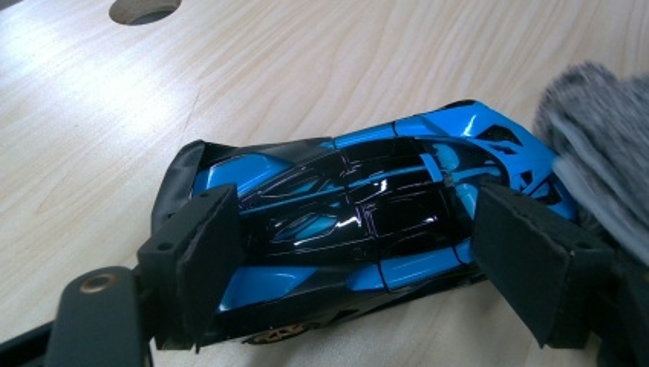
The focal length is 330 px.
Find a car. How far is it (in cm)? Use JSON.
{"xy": [358, 199], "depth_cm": 10.4}
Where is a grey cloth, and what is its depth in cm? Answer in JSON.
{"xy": [591, 123], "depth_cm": 11.6}
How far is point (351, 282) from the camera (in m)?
0.098
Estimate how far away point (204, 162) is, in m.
0.116
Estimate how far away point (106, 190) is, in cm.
14.9
